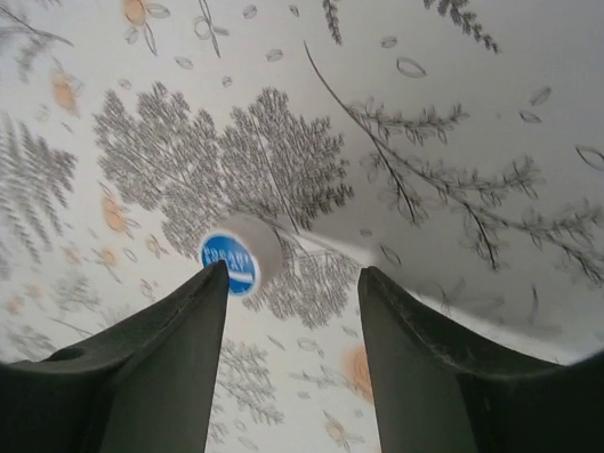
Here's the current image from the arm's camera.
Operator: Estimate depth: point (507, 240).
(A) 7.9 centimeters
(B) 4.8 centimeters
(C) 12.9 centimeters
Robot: C
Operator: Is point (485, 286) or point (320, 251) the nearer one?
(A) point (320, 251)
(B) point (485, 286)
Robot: B
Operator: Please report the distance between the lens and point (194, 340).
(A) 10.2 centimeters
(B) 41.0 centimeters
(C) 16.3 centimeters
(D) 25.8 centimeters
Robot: A
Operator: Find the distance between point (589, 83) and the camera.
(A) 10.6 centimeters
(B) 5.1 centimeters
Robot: A
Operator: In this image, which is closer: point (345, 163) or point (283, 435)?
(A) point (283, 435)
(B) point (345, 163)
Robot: B
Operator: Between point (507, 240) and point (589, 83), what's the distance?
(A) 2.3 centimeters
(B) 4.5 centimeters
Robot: B
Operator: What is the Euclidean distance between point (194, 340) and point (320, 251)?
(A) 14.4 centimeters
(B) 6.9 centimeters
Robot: B
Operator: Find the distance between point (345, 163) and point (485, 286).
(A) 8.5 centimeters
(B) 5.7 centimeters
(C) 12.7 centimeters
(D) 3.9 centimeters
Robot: B
